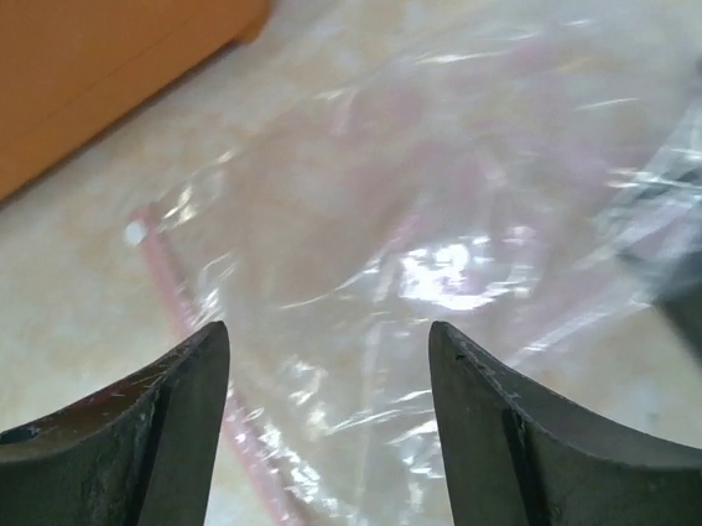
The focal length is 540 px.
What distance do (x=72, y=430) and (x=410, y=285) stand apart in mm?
256

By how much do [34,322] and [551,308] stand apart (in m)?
0.33

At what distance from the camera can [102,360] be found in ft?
1.11

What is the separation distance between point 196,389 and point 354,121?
0.904ft

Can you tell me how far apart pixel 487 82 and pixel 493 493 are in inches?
12.19

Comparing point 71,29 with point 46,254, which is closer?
point 71,29

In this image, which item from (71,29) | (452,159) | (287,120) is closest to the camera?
(71,29)

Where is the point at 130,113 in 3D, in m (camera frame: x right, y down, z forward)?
(-0.162, -0.110, 0.388)

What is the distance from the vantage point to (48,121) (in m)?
0.33

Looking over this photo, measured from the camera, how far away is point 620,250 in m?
0.30

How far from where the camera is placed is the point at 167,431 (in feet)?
0.31

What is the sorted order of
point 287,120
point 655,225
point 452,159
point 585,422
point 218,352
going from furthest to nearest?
point 287,120 → point 452,159 → point 655,225 → point 218,352 → point 585,422

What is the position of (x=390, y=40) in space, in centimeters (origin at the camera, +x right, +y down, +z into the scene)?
(2.7, -15.5, 37.0)

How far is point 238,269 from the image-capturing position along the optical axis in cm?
34.2

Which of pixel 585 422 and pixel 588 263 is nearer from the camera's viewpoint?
pixel 585 422

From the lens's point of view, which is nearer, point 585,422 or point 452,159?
point 585,422

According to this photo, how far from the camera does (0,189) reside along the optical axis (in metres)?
0.35

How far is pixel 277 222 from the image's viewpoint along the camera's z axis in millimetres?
346

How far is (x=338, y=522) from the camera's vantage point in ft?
0.96

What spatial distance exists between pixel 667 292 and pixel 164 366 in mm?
256

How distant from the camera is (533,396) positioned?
9.5 cm

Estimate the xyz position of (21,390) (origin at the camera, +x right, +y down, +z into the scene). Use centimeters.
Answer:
(-21.5, 8.3, 34.3)

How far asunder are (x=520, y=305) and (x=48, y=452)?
0.913 feet
